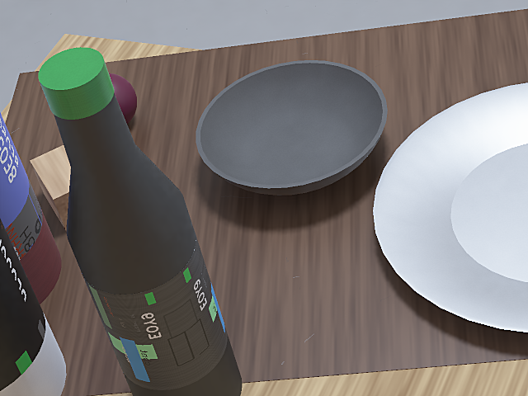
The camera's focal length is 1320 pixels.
Question: Pick the nearer of the bowl @ (292,127) and the bottle @ (135,242). Return JSON.
Answer: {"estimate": "bottle"}

Question: Checking: how far is the point at (2,231) from my camera right now? Use inches. Return JSON.
Answer: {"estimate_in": 27.2}

Question: For the point at (199,111) and the point at (219,293), which is farther from the camera? Return JSON.
Answer: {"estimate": "point at (199,111)"}

Question: If I'm looking through this camera, how far away is the point at (85,34)? Use inches. Return JSON.
Answer: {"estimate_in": 95.8}

Question: distance from the bottle @ (135,242) to the bowl @ (292,127)? Use inches. Return JSON.
Answer: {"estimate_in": 11.0}

Question: Is the point at (26,305) more distant from the camera than 60 inches? Return JSON.
Answer: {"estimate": false}

